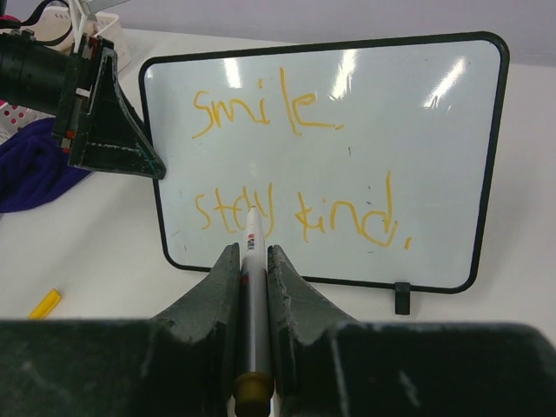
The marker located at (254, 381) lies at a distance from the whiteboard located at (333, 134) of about 10.5 in.
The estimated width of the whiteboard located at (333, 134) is 11.7 in.
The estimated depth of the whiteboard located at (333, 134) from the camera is 12.6 in.
